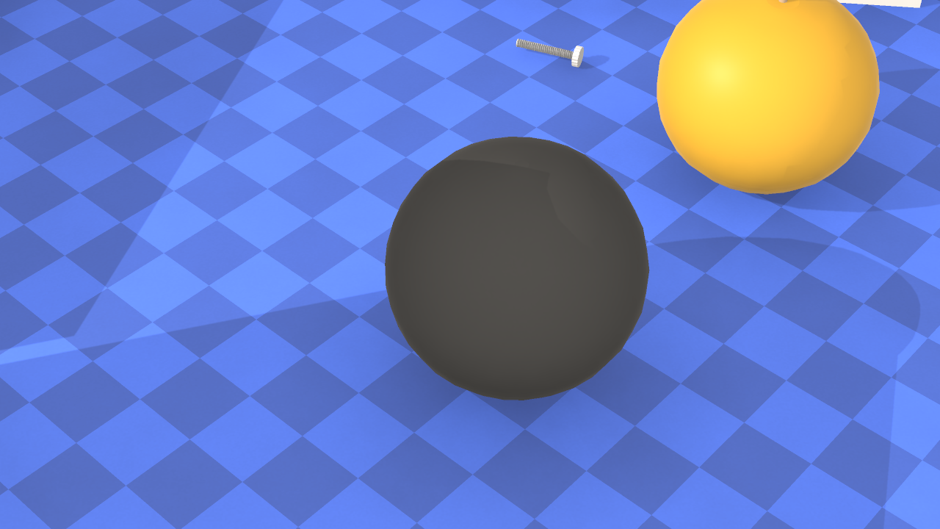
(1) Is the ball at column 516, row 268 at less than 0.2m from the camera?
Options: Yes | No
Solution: No
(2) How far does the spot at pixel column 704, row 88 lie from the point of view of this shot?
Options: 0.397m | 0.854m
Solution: 0.397m
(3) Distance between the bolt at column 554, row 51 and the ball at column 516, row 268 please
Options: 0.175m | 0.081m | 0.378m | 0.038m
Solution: 0.175m
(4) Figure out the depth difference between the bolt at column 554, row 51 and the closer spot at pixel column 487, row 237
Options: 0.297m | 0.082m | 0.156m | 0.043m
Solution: 0.156m
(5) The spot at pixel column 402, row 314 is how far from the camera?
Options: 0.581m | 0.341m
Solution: 0.341m
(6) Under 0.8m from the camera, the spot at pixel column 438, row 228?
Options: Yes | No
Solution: Yes
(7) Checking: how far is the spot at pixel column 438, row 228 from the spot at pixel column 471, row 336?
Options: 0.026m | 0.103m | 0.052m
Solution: 0.026m
